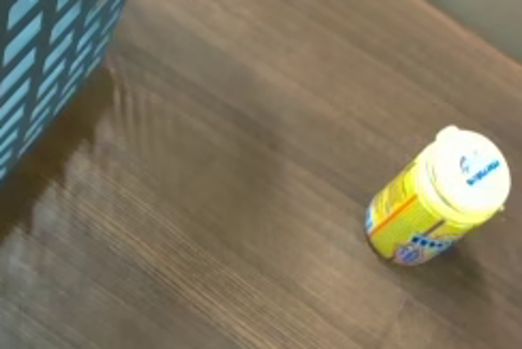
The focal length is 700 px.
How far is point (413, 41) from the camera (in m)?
0.606
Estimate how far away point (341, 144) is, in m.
0.525
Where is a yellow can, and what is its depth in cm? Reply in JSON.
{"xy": [452, 187], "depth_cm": 40.7}
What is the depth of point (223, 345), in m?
0.420
